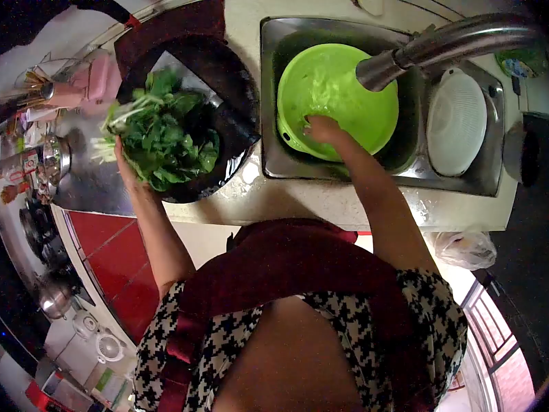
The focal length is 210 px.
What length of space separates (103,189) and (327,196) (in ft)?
2.208

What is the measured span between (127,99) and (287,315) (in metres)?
0.494

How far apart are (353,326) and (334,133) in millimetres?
400

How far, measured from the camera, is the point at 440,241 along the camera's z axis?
1.603 feet

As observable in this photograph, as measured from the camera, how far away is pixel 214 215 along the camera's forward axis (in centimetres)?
50.2

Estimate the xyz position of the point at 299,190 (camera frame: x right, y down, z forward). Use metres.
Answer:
(0.054, -0.033, 0.456)

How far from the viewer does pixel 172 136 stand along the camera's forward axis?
29.3 centimetres

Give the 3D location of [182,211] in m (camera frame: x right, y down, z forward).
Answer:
(-0.238, 0.014, 0.508)

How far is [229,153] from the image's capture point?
0.399m

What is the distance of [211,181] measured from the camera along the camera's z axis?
41.8 centimetres

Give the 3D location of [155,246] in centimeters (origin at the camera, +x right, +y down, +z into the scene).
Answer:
(-22.1, 7.4, 34.0)

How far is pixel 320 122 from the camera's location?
47.4 cm

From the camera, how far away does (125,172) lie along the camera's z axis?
0.313 m

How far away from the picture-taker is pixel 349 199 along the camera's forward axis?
44.8 centimetres

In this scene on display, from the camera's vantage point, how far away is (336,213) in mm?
454

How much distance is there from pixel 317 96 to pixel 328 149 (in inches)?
5.89

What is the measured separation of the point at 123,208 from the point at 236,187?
40.5 centimetres
